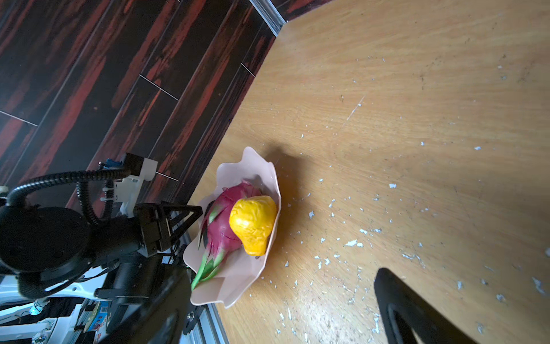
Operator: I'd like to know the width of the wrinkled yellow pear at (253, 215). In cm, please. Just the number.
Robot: 6.1
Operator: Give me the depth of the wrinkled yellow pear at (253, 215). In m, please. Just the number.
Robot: 0.254
